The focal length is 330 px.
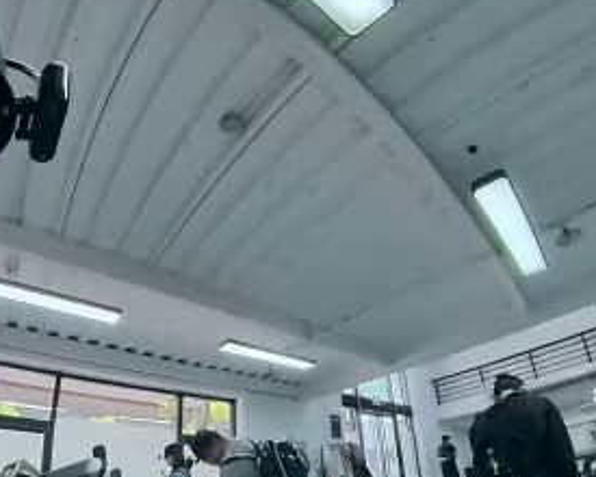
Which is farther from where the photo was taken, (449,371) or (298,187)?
(449,371)

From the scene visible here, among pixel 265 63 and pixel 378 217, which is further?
pixel 378 217

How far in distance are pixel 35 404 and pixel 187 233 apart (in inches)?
113.94

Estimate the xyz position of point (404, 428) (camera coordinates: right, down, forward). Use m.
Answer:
(1.960, 3.246, 4.977)

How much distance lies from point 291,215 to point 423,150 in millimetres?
903

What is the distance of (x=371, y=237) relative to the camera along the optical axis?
2395mm

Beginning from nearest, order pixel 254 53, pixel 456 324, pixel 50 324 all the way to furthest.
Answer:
1. pixel 254 53
2. pixel 50 324
3. pixel 456 324

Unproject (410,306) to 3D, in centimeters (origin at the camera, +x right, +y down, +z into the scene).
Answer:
(114.3, 64.2, 318.5)

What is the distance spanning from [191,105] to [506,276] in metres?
2.567

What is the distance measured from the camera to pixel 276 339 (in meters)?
3.583

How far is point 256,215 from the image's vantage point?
218.2 centimetres

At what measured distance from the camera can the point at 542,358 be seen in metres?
5.361

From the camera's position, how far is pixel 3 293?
183.3cm

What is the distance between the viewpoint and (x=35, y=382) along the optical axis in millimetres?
2912

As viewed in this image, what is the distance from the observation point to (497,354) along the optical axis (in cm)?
502.6

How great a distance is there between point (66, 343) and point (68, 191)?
2.317m

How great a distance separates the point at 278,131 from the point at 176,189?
2.263ft

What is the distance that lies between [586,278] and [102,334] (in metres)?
5.247

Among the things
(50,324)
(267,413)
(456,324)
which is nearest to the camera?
(50,324)

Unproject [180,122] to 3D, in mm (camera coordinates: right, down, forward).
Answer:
(-568, -600, 1658)

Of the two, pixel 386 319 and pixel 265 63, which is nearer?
pixel 265 63

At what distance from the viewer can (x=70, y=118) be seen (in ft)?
5.008

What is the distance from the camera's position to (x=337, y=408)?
4.971 metres
